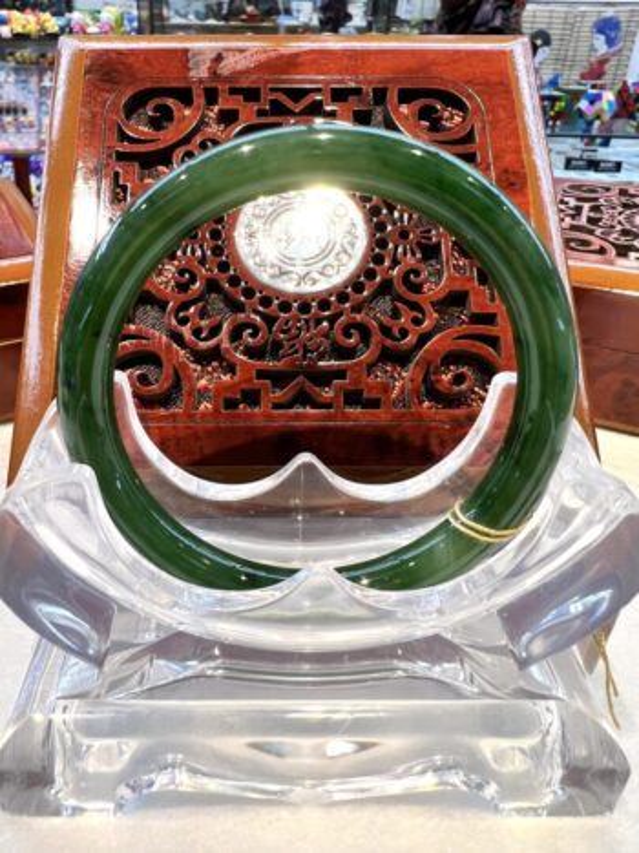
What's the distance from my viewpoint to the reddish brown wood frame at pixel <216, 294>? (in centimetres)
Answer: Maybe 24.9 centimetres.
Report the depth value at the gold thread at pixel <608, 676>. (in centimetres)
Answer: Around 21.7 centimetres.
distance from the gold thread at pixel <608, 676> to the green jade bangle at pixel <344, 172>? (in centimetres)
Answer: They're about 9.4 centimetres apart.
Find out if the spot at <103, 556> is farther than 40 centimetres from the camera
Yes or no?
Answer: no
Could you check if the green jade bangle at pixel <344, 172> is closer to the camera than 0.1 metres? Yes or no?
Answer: no
